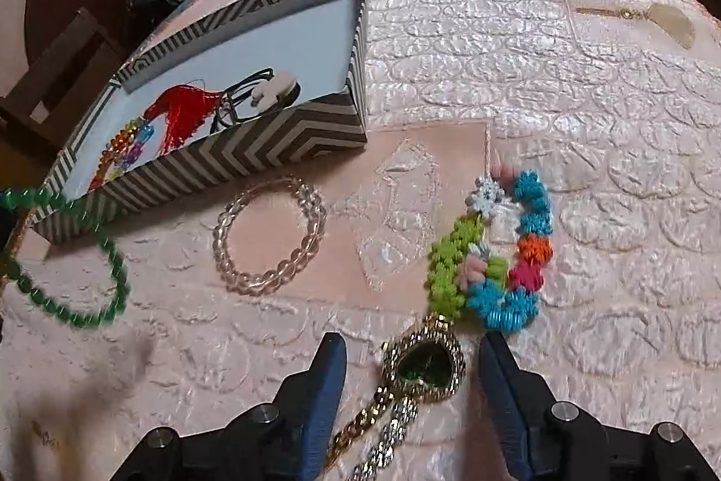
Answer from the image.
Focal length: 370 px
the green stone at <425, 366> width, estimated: 1.8 cm.
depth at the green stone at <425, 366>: 12.5 cm.
